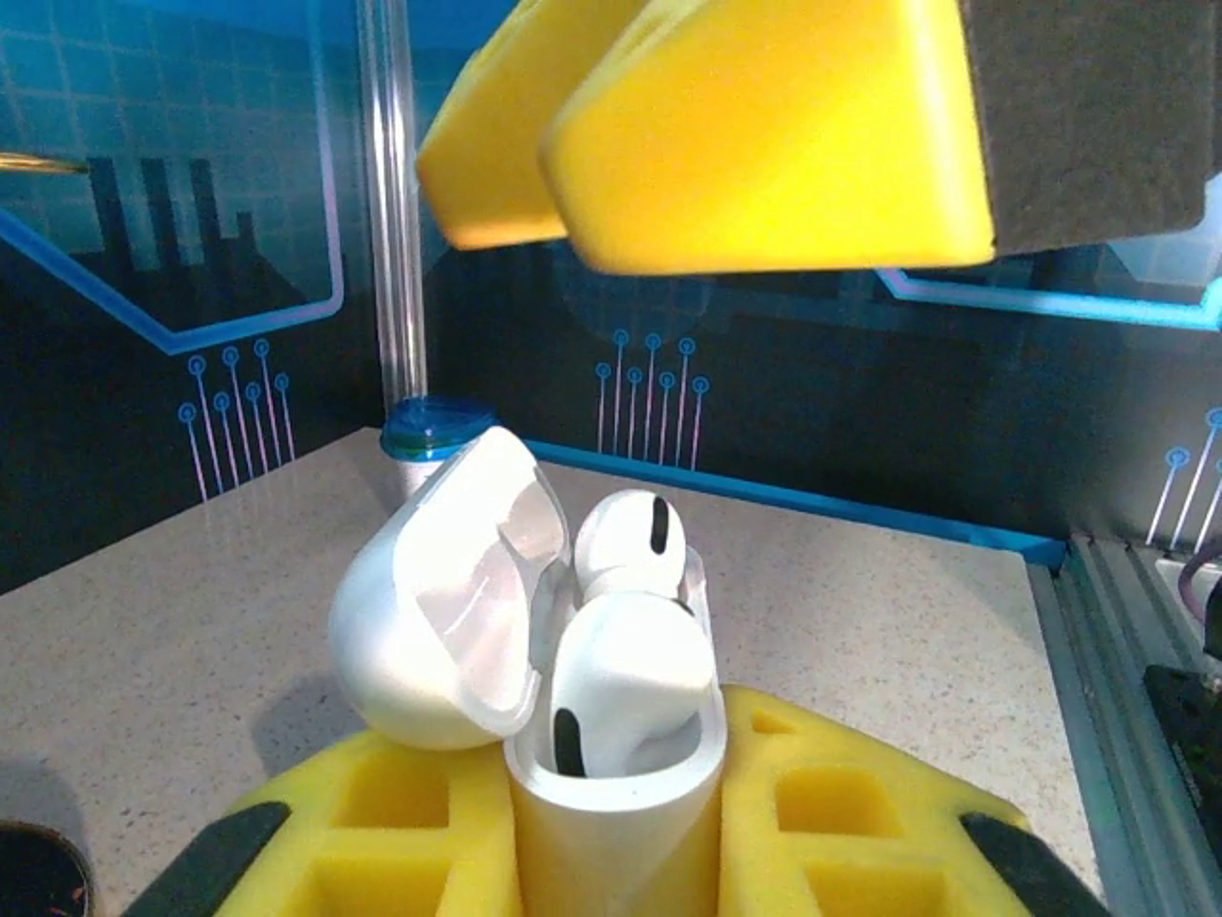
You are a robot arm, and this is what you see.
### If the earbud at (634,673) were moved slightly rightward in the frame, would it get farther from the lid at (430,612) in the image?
yes

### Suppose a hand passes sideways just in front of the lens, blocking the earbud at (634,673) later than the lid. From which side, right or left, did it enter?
left

